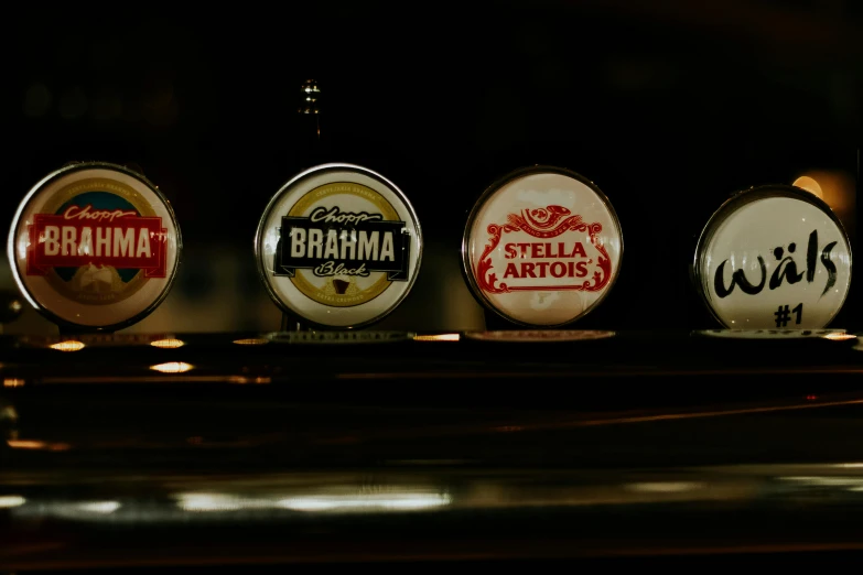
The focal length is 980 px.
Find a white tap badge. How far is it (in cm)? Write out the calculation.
Position in the image: (94, 246)
Edges: (10, 237), (178, 255)
Apparent span = √((178 - 10)² + (255 - 237)²) = 169 px
Real span ≈ 8.4 cm
Depth = focal length · real span / apparent span = 980 · 8.4 / 169 = 48.7 cm
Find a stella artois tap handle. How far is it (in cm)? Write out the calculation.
Position in the image: (541, 248)
Edges: (492, 328), (583, 177)
Apparent span = √((583 - 492)² + (328 - 177)²) = 176 px
Real span ≈ 9.2 cm
Depth = focal length · real span / apparent span = 980 · 9.2 / 176 = 51.2 cm
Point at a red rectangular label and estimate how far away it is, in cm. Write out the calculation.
Position in the image: (97, 241)
Edges: (30, 239), (166, 243)
Apparent span = √((166 - 30)² + (243 - 239)²) = 136 px
Real span ≈ 6.8 cm
Depth = focal length · real span / apparent span = 980 · 6.8 / 136 = 49.0 cm
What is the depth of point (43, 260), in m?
0.483
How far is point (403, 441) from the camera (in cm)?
38.5
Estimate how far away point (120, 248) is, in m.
0.489
